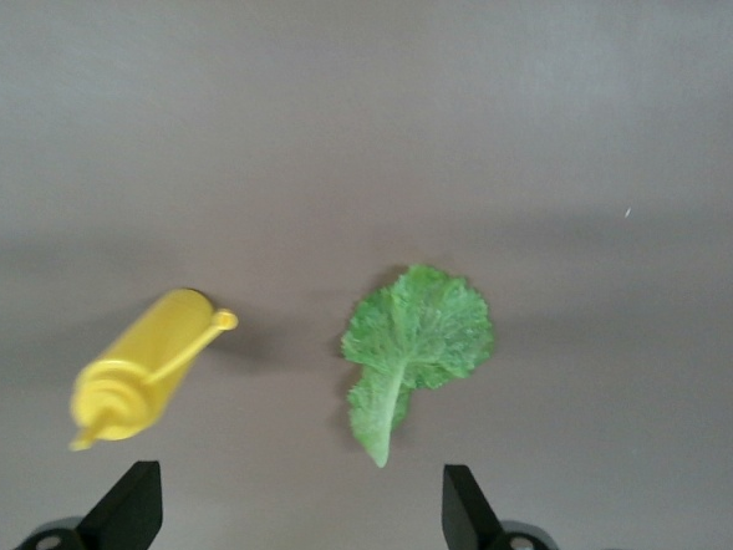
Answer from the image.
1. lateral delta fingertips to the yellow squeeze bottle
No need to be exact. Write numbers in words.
Ten centimetres to the left
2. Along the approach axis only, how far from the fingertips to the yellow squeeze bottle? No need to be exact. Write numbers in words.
Nine centimetres
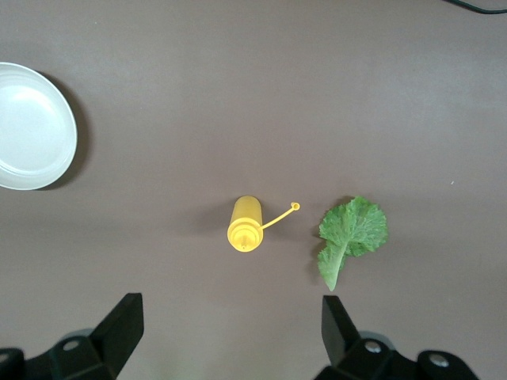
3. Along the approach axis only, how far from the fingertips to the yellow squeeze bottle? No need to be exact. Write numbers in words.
Twenty-three centimetres
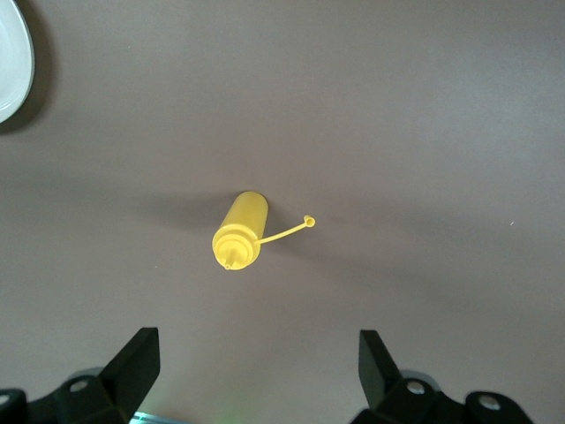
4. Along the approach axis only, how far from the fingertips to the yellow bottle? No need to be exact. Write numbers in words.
Sixteen centimetres
